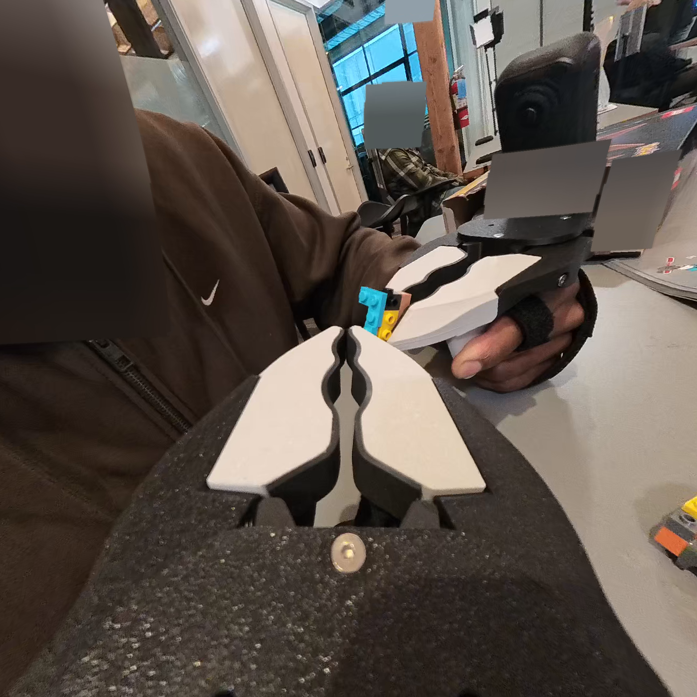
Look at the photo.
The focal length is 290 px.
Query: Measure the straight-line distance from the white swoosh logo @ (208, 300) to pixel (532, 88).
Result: 10.4in
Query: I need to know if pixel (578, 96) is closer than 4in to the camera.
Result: nope
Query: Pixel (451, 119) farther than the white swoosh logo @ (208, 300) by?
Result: 81.0in
